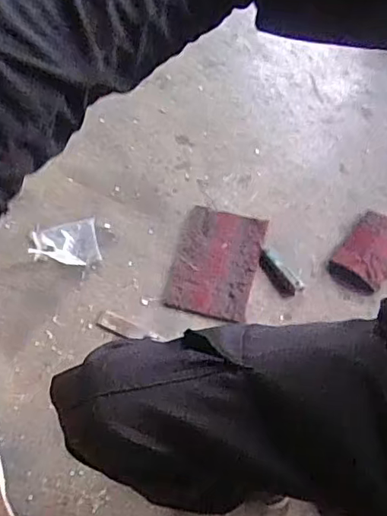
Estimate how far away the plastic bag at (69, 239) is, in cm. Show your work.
Edges: (29, 253), (97, 239)
Real size ≈ 13.5 cm
Apparent size = √((97 − 29)² + (253 − 239)²) = 69 px
Focal length ≈ 550 px
Distance = focal length × real size ÷ apparent size = 550 × 13.5 ÷ 69 = 107.6 cm
